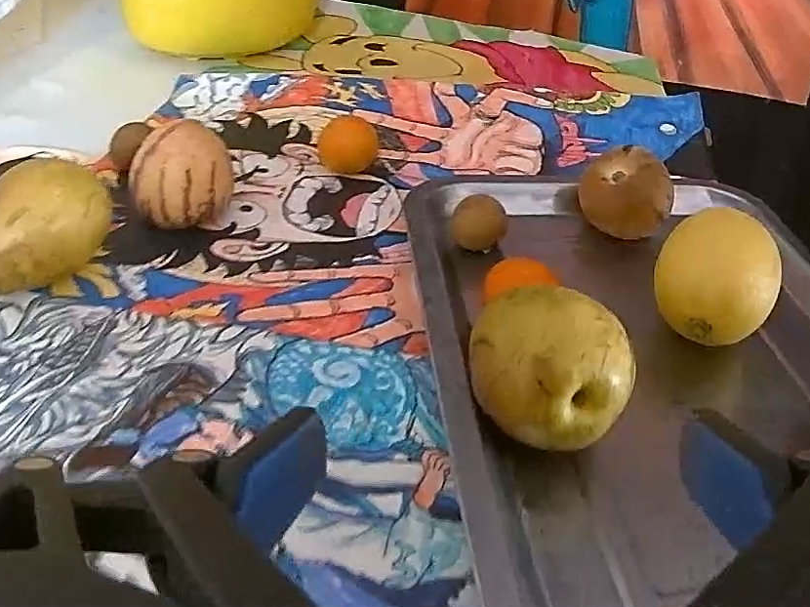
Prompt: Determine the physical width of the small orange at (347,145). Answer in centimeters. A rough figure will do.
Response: 3 centimeters

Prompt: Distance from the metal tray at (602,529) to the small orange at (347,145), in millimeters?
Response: 258 millimeters

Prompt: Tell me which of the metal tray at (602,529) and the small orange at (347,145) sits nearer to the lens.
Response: the metal tray

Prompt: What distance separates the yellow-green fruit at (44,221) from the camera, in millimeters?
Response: 247 millimeters

